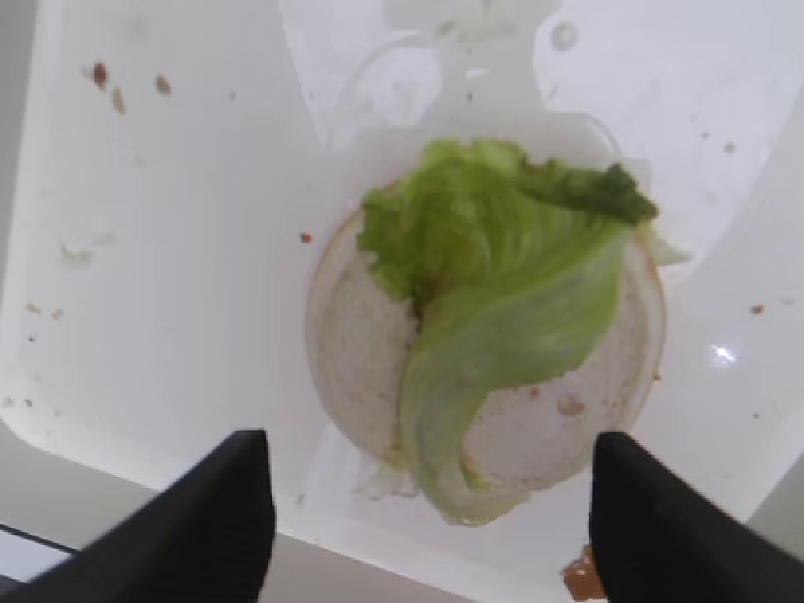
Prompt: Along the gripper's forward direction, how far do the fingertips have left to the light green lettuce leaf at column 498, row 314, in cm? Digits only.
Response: 4.0

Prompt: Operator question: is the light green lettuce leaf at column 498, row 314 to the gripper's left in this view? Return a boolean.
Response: false

